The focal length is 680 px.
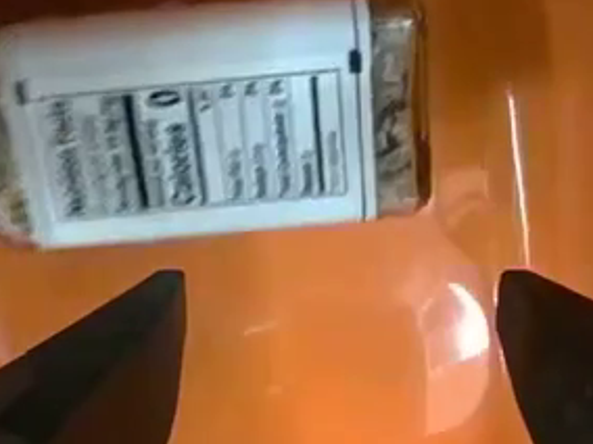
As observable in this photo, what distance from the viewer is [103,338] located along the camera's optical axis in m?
0.080

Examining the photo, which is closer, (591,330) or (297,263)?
(591,330)

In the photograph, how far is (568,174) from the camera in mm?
166

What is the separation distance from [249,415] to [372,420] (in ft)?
0.112

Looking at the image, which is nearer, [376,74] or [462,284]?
[376,74]

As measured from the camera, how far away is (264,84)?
0.114 m

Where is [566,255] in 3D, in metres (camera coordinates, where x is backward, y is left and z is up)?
(-0.174, -0.069, -0.008)

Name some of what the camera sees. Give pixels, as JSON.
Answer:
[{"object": "clear white-capped jar", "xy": [174, 121]}]

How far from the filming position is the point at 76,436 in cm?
6.5

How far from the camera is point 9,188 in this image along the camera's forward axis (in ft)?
0.400

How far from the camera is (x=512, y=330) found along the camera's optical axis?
0.102 meters

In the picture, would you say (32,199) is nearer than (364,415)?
Yes

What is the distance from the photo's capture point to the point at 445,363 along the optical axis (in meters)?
0.185

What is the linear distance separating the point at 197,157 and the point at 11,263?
0.076 metres

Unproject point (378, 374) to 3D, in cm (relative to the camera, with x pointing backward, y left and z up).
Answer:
(-18.6, -2.2, -4.1)

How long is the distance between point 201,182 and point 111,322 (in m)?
0.042

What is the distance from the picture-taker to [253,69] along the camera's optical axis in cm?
11.3

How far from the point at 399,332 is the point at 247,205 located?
2.96 inches
